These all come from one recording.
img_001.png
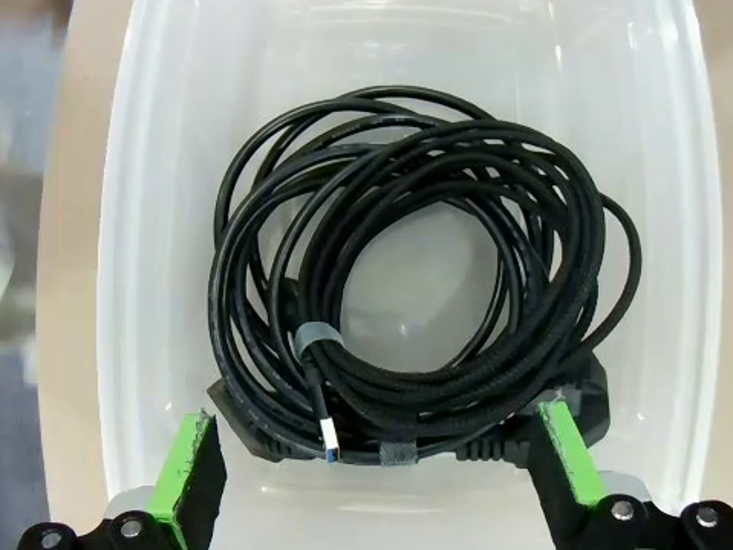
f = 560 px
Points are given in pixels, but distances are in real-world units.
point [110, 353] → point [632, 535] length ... 15.5 centimeters.
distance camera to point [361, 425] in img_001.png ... 19.2 centimeters.
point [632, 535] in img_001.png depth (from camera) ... 8.6 centimeters.
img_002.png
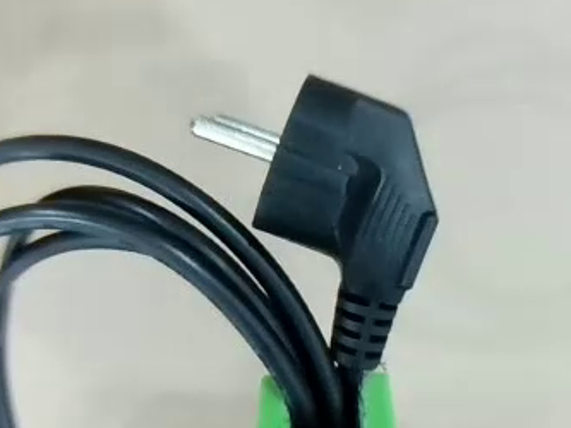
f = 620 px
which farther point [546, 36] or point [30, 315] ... Point [30, 315].
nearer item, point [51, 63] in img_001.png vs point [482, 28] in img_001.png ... Point [482, 28] in img_001.png.
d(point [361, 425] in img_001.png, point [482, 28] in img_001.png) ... 22.0 centimeters.
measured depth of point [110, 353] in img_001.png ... 16.6 centimeters.
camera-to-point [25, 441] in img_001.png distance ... 113.0 centimeters.
